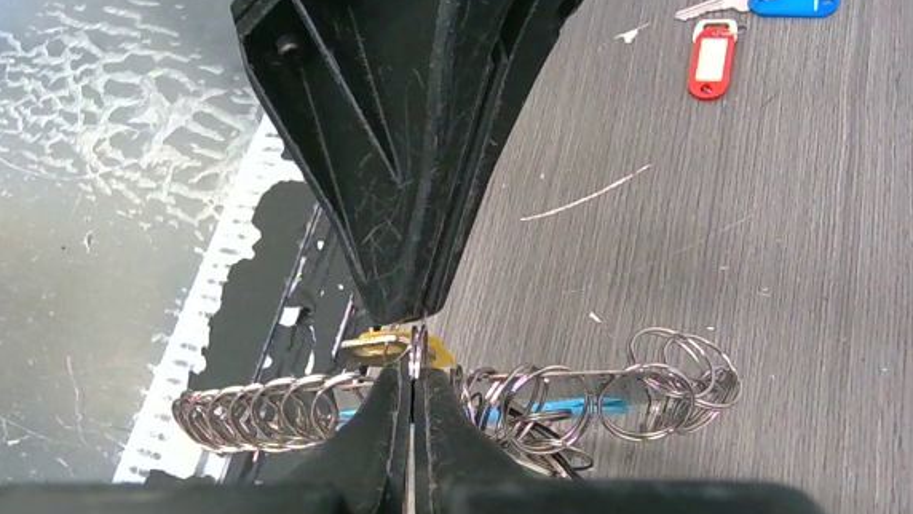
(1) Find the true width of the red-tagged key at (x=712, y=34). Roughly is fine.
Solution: 2 cm
